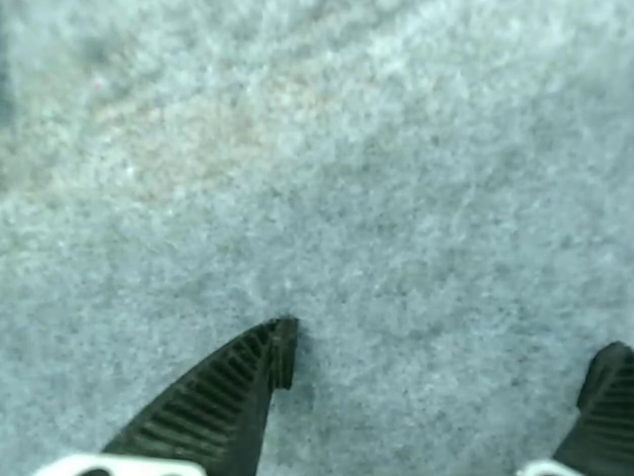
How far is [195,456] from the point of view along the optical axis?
3.03 inches

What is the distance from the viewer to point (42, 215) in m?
0.111

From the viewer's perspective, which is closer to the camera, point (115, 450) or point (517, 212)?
point (115, 450)

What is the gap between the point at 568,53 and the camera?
0.095m

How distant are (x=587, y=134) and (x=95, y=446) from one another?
146mm

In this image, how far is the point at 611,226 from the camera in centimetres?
10.2

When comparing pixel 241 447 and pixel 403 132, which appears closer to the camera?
pixel 241 447

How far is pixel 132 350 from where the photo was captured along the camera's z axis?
0.390ft

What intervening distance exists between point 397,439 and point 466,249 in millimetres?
54

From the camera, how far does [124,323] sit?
11.7cm

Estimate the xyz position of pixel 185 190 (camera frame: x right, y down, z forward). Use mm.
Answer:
(-31, -11, 110)

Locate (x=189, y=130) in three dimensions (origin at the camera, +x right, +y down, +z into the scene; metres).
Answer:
(-0.030, -0.025, 0.107)

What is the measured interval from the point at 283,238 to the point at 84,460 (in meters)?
0.060

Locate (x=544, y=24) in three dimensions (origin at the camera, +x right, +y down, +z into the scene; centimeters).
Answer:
(4.8, -4.4, 9.4)

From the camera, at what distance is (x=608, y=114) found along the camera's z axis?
9.7 centimetres

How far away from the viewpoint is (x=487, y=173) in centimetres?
10.3

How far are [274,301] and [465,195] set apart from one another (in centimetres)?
5.4

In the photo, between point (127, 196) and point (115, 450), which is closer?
point (115, 450)

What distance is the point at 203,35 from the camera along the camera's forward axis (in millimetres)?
102

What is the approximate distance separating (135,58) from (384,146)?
0.059m

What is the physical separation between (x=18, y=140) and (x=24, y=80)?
0.014 meters
